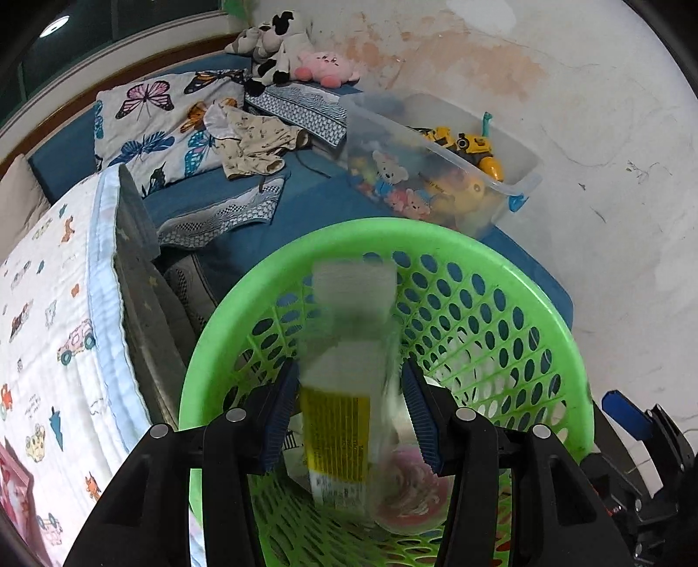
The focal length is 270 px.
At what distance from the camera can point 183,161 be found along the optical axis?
64.7 centimetres

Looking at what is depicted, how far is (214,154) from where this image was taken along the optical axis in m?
0.676

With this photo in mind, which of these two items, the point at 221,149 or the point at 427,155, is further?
the point at 221,149

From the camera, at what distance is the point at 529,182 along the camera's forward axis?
389 mm

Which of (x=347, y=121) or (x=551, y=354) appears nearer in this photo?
(x=551, y=354)

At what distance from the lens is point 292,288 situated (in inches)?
6.38

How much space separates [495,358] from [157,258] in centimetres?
69.3

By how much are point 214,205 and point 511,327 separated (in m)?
0.696

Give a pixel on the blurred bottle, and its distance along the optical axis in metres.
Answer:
(345, 393), 0.108 metres

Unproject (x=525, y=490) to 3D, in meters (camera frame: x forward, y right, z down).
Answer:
(0.047, 0.049, 0.054)

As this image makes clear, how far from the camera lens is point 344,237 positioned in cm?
16.8

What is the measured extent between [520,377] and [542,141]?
0.600 metres

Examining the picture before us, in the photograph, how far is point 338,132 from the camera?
0.634 metres

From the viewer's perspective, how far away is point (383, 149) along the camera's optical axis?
0.510 metres

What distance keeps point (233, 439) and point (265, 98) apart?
107.2 centimetres

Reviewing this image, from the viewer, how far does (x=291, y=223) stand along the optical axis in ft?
1.949

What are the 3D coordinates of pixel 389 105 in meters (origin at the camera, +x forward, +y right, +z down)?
(0.609, 0.117, -0.536)

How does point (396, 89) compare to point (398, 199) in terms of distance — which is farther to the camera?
point (396, 89)
